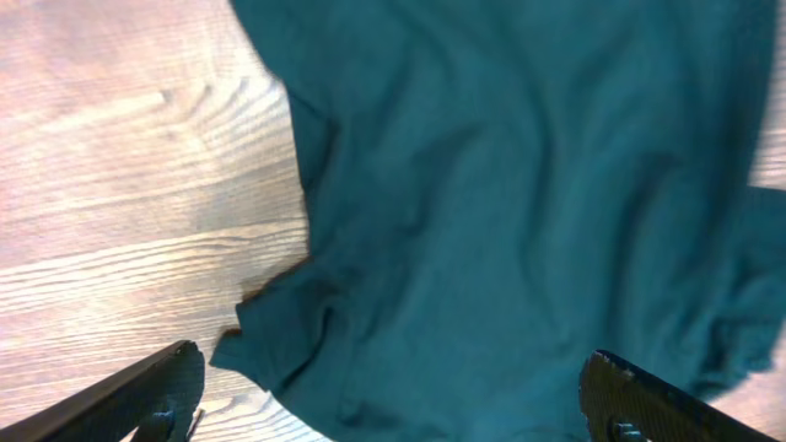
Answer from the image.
How far is the cloth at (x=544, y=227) laterally from where the fingertips are? A rough figure will do. Write numbers in words. -> right: fourteen centimetres
Camera distance of the cloth? A rough figure will do. Write numbers in words. -> thirty-seven centimetres
